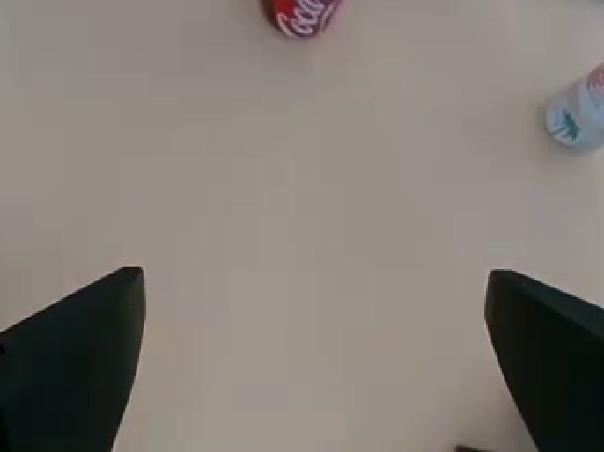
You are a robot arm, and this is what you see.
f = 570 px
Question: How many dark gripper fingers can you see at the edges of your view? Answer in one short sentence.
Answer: I can see two dark gripper fingers.

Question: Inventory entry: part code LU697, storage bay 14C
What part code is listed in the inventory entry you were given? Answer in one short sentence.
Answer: The part code listed is LU697.

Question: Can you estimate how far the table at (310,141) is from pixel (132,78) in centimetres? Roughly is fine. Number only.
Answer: 15

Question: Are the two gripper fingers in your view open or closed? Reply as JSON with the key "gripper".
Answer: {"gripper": "open"}

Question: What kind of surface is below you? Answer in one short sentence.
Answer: It is a plain, smooth, light beige surface.

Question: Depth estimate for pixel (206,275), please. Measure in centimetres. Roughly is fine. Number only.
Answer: 40

